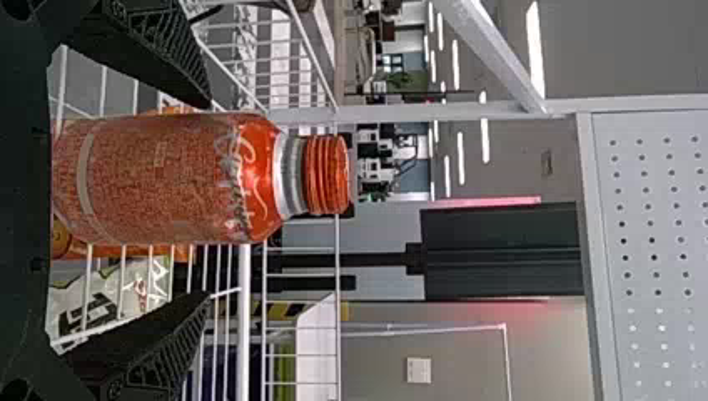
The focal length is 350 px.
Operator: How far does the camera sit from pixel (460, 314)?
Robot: About 184 cm
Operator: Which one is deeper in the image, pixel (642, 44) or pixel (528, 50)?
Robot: Pixel (528, 50)
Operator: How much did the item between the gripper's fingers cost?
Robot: I can't tell its price from the photo.
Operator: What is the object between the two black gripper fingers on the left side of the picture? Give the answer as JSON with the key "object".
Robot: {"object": "bottle"}
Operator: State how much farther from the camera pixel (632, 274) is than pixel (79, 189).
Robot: About 18 cm
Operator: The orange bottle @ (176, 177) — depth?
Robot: About 15 cm
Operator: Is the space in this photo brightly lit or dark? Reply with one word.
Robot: Bright
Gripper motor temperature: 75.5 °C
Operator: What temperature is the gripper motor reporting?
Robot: 75.5 °C
